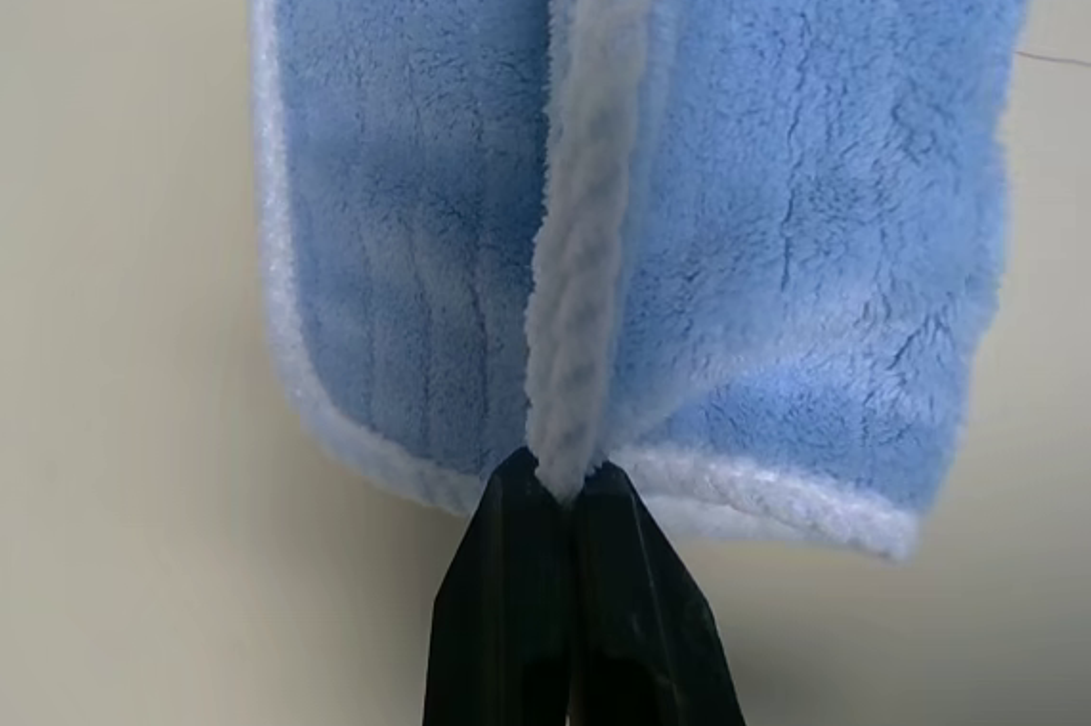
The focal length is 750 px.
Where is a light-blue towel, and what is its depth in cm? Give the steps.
Position in the image: (705, 258)
Opposite edges: (264, 242), (1002, 242)
Span in pixels = 1002 - 264 = 738 px
Actual span ~ 11.8 cm
Distance = focal length * actual span / span in pixels = 750 * 11.8 / 738 = 12.0 cm
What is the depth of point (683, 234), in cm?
11.4
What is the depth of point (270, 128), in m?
0.130
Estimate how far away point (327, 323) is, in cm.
13.4
